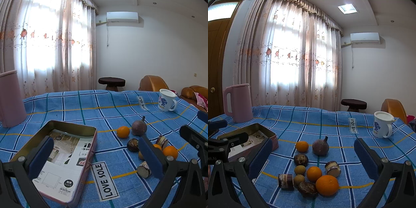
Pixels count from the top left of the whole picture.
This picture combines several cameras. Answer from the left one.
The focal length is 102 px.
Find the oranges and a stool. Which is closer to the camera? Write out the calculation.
Oranges: at (123, 131), depth ≈ 27.9 cm
Stool: at (111, 82), depth ≈ 206.8 cm
Depths: 27.9 < 206.8
Answer: oranges
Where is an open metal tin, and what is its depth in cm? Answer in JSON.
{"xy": [58, 158], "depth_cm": 21.1}
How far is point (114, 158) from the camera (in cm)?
22.1
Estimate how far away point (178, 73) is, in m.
1.842
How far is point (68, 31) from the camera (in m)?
1.232
